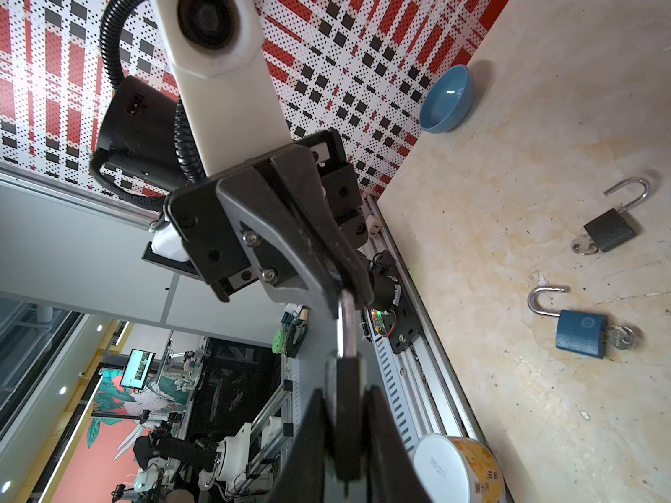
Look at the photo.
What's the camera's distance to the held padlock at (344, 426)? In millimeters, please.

74

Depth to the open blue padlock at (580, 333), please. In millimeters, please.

261

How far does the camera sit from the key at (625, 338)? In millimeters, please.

239

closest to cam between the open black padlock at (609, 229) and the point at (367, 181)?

open black padlock at (609, 229)

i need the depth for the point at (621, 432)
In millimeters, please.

231

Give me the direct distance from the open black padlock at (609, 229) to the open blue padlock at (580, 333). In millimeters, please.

98

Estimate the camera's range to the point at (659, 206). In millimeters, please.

247

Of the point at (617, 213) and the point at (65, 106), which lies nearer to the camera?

point at (617, 213)

